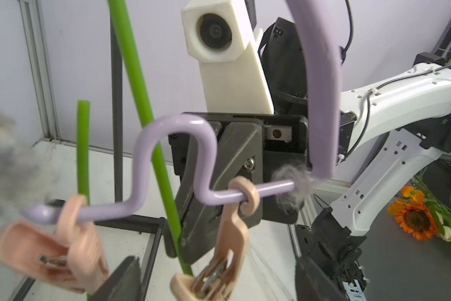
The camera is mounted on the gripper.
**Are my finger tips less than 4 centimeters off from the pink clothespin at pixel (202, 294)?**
yes

